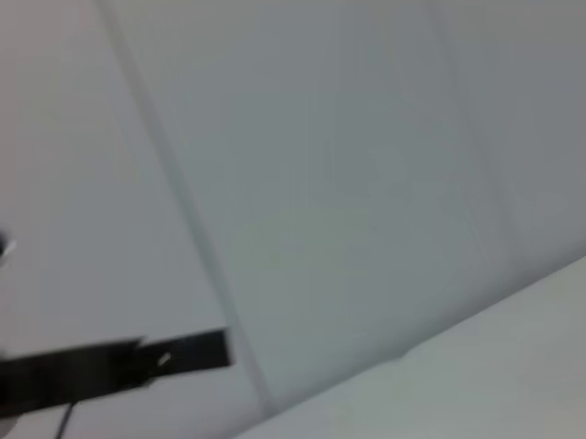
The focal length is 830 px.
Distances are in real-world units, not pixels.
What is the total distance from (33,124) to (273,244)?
0.922ft

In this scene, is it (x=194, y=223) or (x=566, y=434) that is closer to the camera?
(x=566, y=434)

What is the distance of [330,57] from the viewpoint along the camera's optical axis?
0.949 meters

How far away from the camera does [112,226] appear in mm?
856

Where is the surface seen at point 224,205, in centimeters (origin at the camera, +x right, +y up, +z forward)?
(-7.4, 1.5, 90.4)

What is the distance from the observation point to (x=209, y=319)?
90.2cm

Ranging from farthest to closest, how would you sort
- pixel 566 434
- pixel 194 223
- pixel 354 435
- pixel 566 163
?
pixel 566 163
pixel 194 223
pixel 354 435
pixel 566 434

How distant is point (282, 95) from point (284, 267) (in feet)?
0.627

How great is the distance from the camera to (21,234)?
0.820m

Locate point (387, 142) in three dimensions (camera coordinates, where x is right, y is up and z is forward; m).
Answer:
(0.110, 0.090, 0.980)

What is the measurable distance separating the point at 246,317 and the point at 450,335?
23.8 cm

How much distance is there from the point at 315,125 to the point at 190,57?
0.523ft

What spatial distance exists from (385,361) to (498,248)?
207mm

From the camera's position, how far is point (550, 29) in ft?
3.494

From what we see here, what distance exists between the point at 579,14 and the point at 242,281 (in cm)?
55.8

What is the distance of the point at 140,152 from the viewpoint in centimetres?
86.7

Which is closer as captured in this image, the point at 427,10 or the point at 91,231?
the point at 91,231

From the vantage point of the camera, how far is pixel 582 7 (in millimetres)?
1084

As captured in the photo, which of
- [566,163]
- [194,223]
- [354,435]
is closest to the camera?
[354,435]

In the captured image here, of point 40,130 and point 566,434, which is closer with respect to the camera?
point 566,434

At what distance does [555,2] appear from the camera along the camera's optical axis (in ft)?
3.502

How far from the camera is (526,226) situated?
1058 millimetres

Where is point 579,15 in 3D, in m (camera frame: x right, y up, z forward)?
(0.364, 0.258, 1.082)
